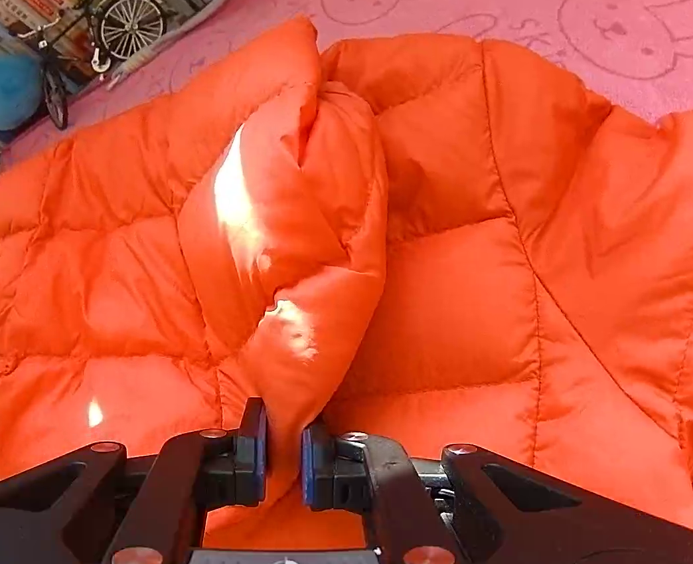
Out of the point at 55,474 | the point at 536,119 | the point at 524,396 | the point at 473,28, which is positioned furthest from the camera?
the point at 473,28

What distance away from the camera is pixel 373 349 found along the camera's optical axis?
0.549ft

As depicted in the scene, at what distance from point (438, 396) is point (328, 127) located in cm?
9.0

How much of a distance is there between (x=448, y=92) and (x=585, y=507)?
155 millimetres

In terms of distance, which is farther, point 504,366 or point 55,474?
point 504,366

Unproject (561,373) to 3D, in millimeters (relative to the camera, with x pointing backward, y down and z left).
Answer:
(-141, 27, -66)

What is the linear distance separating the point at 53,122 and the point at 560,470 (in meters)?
0.51

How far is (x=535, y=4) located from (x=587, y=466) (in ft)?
0.78

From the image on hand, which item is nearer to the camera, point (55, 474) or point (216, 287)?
point (55, 474)

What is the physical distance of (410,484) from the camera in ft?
0.25

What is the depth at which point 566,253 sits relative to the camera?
0.517ft

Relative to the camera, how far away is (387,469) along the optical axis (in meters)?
0.08

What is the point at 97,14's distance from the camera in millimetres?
365

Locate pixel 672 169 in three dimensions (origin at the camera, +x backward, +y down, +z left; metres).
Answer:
(-0.142, -0.039, -0.114)

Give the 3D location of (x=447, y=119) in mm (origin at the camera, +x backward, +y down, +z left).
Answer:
(-176, -60, -38)

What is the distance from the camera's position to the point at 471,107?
0.571ft

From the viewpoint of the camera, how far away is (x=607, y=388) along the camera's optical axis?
5.26 inches

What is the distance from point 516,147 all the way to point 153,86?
30.8 cm

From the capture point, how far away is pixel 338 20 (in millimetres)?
293

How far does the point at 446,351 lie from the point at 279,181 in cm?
7.4

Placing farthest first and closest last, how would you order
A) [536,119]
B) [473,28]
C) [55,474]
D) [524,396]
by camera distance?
[473,28], [536,119], [524,396], [55,474]

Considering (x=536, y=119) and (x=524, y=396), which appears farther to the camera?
(x=536, y=119)

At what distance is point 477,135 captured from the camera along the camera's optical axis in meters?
0.17
